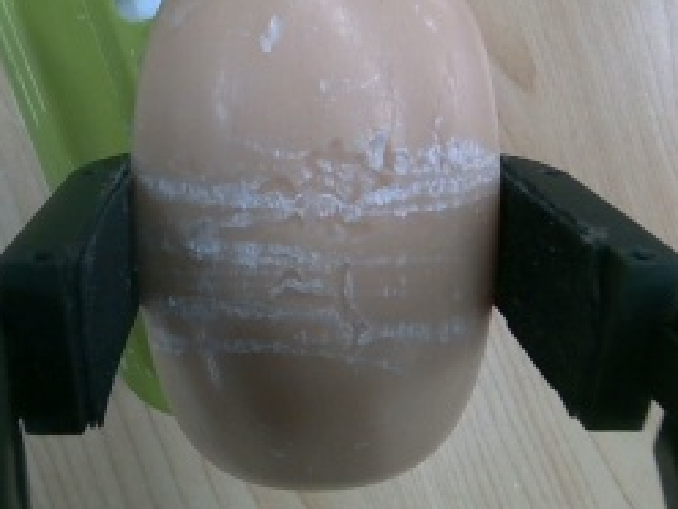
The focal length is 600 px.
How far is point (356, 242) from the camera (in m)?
0.07
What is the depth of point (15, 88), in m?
0.12
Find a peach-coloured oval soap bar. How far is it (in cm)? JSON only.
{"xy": [315, 149], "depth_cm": 7.1}
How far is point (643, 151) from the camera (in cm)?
18.6
